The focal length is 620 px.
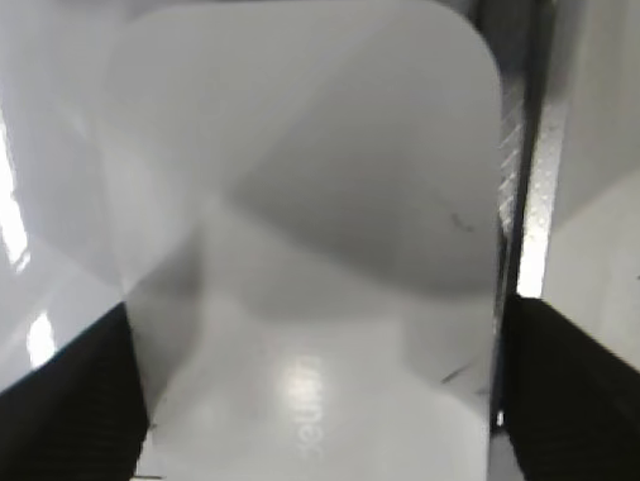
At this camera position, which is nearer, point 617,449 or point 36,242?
point 617,449

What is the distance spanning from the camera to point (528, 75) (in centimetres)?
11.4

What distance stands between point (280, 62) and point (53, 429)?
5.8 centimetres

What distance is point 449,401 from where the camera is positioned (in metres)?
0.107

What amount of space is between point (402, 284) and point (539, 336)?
2.4 centimetres

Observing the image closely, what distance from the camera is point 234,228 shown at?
0.328 ft

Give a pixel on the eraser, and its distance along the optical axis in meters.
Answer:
(305,271), 0.101 meters

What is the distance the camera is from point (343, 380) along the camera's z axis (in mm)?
107

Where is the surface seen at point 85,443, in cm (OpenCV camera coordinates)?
(-3.3, 2.9, 9.0)

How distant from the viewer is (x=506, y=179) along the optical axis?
123mm

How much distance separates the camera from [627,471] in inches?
3.00

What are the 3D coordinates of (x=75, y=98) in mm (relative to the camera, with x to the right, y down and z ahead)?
(-49, -29, 124)

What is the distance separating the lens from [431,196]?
0.095 meters

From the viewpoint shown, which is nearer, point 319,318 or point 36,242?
point 319,318

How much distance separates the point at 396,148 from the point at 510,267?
0.172ft

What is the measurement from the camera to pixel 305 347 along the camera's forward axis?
0.105m

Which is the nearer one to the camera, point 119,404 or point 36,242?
point 119,404

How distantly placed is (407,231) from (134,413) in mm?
57
